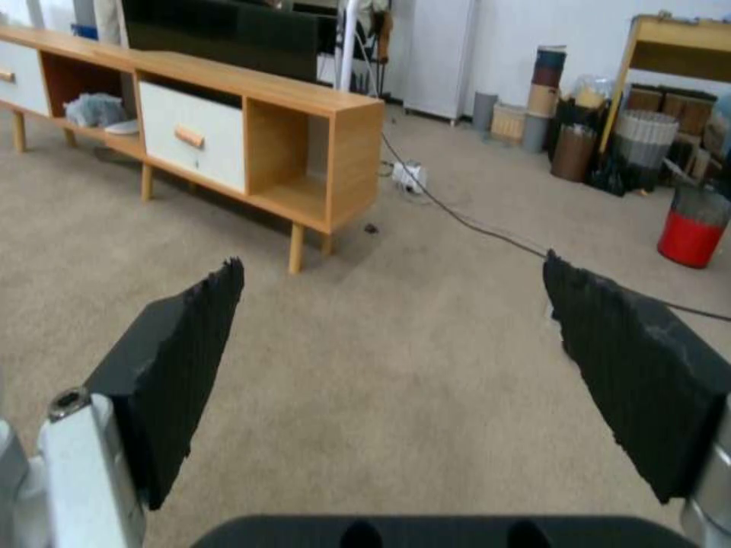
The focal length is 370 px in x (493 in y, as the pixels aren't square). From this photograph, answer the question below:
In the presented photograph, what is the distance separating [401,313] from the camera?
105.7cm

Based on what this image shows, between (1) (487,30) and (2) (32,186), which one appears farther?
(1) (487,30)

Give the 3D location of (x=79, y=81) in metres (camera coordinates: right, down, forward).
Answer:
(-1.148, -0.577, 1.489)

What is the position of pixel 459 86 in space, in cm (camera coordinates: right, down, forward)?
(87.6, -131.0, 347.2)

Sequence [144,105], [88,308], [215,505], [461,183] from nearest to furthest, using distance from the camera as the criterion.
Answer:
[215,505] → [88,308] → [144,105] → [461,183]

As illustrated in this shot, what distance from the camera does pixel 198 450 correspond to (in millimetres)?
653

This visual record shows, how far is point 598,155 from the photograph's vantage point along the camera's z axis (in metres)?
2.470

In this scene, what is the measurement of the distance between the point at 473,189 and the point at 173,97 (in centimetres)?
150.0

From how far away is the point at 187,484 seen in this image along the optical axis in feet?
1.999

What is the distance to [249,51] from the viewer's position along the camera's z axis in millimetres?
1383

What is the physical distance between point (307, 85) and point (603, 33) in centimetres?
300.0

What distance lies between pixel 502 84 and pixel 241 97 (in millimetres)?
3152

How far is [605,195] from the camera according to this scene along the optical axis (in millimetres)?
2266

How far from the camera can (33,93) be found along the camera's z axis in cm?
142.5

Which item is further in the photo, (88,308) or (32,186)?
(32,186)

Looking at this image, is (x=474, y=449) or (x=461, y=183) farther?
(x=461, y=183)

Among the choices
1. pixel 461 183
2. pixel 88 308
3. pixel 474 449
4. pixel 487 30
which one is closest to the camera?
pixel 474 449

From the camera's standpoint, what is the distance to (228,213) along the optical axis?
141.6 cm

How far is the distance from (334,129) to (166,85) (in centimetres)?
67.5

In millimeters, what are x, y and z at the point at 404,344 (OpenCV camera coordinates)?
(100, 137, 959)

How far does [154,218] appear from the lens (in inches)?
51.47

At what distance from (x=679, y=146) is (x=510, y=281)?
2.275 metres

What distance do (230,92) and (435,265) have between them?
0.775 metres
